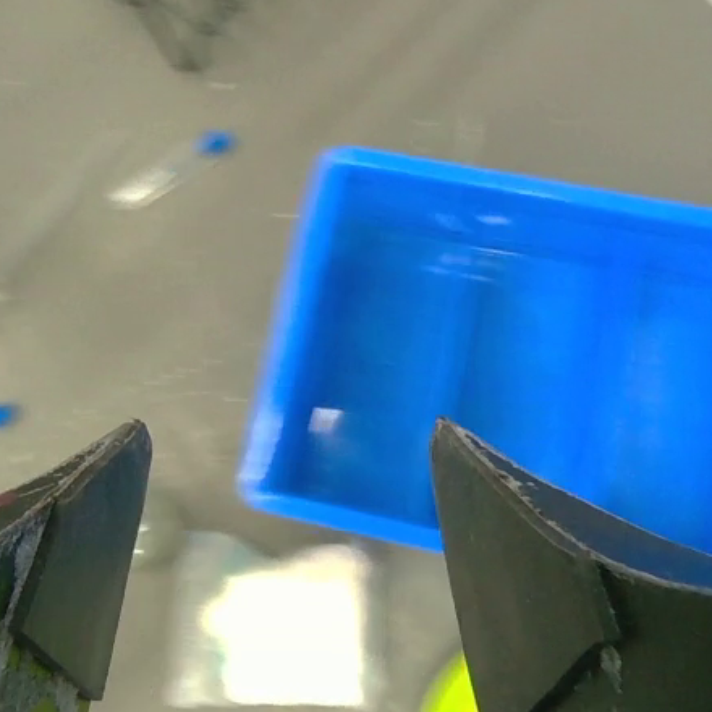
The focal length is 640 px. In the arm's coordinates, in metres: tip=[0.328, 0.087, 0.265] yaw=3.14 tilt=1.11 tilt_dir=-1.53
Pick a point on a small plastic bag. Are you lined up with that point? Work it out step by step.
Small plastic bag: at (271, 631)
Where the gripper would land if lowered straight down: (328, 481)
Offset right in the picture: about -0.033 m
Offset up in the picture: about -0.085 m
Picture right, in the arm's axes = (cos(yaw), sin(yaw)) = (cos(3.14), sin(3.14)) = (-1.000, 0.002)
Picture up, in the arm's axes = (-sin(yaw), cos(yaw)) = (-0.002, -1.000)
Move = offset right * picture right + offset up * picture up = -0.033 * (-1.000, 0.002) + (-0.085) * (-0.002, -1.000) = (0.033, 0.085) m
Goal = tip + move = (0.328, 0.087) + (0.033, 0.085) = (0.361, 0.172) m
Length of the move = sqrt(0.033^2 + 0.085^2) = 0.091 m
Lined up (within 0.02 m)? 0.091 >= 0.02, so no
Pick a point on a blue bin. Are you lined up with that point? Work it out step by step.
Blue bin: at (627, 342)
Where the gripper would land if lowered straight down: (328, 481)
Offset right in the picture: about 0.185 m
Offset up in the picture: about 0.083 m
Picture right, in the arm's axes = (cos(yaw), sin(yaw)) = (cos(3.14), sin(3.14)) = (-1.000, 0.002)
Picture up, in the arm's axes = (-sin(yaw), cos(yaw)) = (-0.002, -1.000)
Move = offset right * picture right + offset up * picture up = 0.185 * (-1.000, 0.002) + 0.083 * (-0.002, -1.000) = (-0.185, -0.083) m
Goal = tip + move = (0.328, 0.087) + (-0.185, -0.083) = (0.143, 0.004) m
Length of the move = sqrt((-0.185)^2 + (-0.083)^2) = 0.203 m
Lined up (within 0.02 m)? 0.203 >= 0.02, so no
